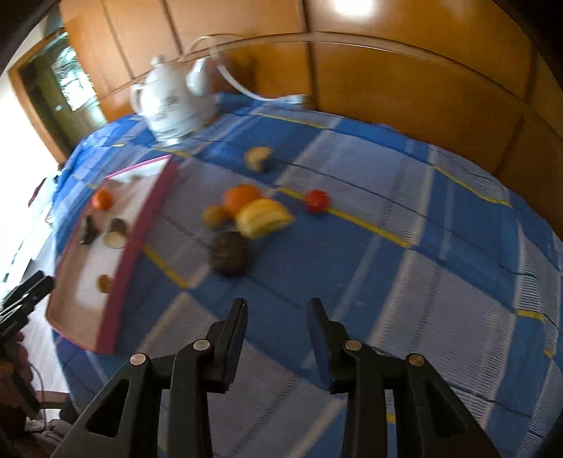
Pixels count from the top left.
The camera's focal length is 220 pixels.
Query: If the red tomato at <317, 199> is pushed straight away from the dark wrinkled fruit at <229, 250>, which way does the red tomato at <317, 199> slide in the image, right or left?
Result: right
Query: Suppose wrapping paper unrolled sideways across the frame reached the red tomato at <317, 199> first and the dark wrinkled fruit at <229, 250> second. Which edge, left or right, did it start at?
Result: right
